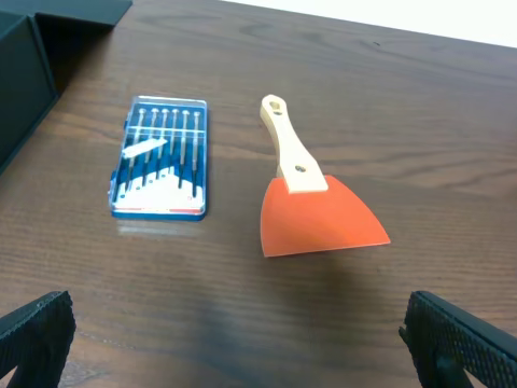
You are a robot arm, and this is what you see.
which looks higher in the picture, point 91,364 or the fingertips The fingertips
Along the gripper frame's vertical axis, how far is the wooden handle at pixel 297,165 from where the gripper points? Down: 3 cm
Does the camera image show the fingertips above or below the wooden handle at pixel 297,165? Below
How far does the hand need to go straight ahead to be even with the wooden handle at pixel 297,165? About 21 cm
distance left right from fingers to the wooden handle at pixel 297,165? Right: 5 cm
